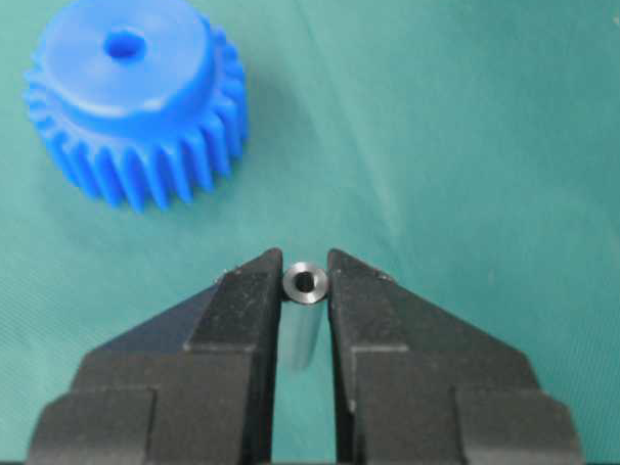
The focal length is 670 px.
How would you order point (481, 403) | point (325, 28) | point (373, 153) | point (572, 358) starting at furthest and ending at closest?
1. point (325, 28)
2. point (373, 153)
3. point (572, 358)
4. point (481, 403)

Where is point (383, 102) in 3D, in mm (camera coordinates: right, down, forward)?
(31, -55, 281)

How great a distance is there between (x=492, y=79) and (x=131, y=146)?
0.157m

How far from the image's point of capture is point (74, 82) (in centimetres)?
22.5

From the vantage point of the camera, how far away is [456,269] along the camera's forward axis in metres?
0.243

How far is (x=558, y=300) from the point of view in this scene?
9.36 inches

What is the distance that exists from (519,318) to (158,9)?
17.0cm

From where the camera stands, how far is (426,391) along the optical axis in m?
0.085

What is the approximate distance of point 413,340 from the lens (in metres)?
0.100

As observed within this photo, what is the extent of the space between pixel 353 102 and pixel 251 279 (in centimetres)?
16.9

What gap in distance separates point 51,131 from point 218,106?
0.193 feet

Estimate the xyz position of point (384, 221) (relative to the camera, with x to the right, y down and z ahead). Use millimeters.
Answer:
(28, -4, 252)

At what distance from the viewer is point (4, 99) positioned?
276mm

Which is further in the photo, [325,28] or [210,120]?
[325,28]

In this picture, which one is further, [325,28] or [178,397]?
[325,28]

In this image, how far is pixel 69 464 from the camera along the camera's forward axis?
0.252 feet

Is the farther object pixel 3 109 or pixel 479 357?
pixel 3 109

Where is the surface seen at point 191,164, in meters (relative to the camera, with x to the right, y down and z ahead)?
(-0.043, -0.025, 0.245)

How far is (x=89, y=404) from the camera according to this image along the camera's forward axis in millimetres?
80

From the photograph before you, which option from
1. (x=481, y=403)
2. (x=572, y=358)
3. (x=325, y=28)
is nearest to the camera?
(x=481, y=403)

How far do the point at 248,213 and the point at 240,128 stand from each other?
0.033 metres

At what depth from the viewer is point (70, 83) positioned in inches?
8.83

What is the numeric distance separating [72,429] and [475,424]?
4.8 cm
